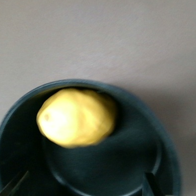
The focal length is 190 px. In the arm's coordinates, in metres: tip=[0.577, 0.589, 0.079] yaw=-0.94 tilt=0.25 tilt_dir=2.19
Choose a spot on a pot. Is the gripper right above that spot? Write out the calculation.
Pot: at (139, 150)
Going straight down, the gripper lands at: (105, 150)
Error right in the image: about 0.039 m
Error up in the image: about 0.002 m
Image right, in the arm's axes = (cos(yaw), sin(yaw)) = (cos(-0.94), sin(-0.94)) = (0.590, -0.808)
Image up, in the arm's axes = (-sin(yaw), cos(yaw)) = (0.808, 0.590)
Move = error right * image right + error up * image up = 0.039 * (0.590, -0.808) + 0.002 * (0.808, 0.590) = (0.025, -0.030) m
New position = tip + move = (0.577, 0.589) + (0.025, -0.030) = (0.602, 0.559) m
Length of the move = sqrt(0.025^2 + (-0.030)^2) = 0.039 m
Lined up (within 0.02 m)? 0.039 >= 0.02, so no
